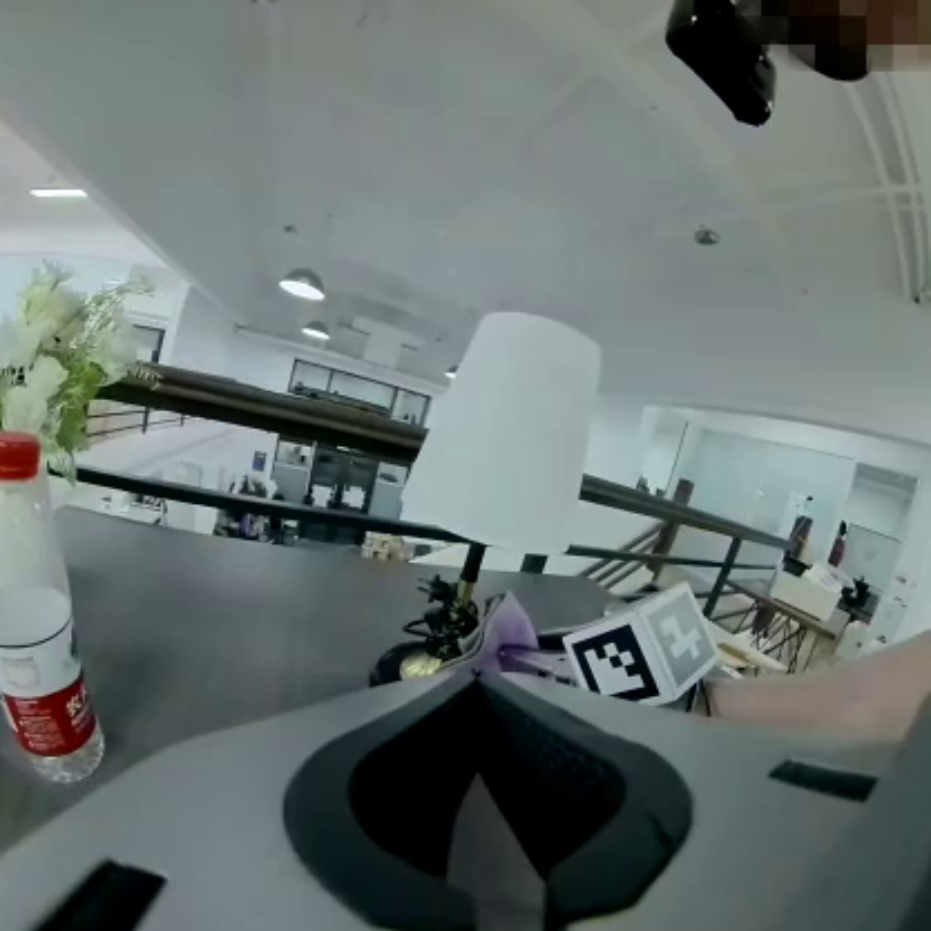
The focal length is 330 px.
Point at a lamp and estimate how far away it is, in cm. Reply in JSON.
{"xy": [501, 445], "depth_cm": 23.9}
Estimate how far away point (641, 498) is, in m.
1.071
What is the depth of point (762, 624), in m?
2.199
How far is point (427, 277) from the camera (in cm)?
422.0
